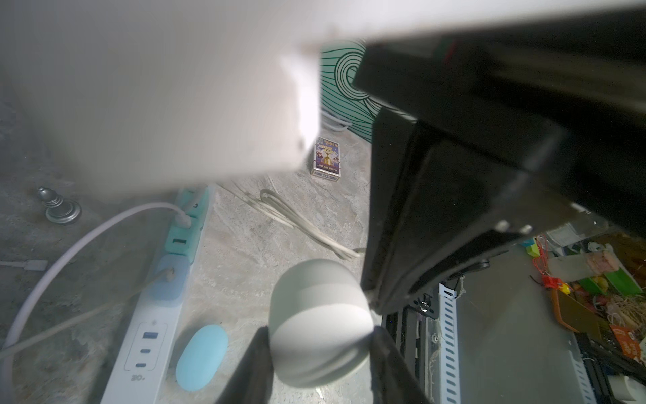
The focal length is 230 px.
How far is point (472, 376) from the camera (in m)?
0.39
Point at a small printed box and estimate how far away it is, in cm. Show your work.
Pixel: (326, 166)
Edges: (313, 157), (339, 161)
Size in pixels = √((339 - 313)² + (161 - 157)²) = 26 px
Physical size ≈ 5.6 cm
Distance = focal length · physical size / size in pixels = 230 · 5.6 / 26 = 49.5 cm
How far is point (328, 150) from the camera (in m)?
0.47
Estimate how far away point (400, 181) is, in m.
0.08
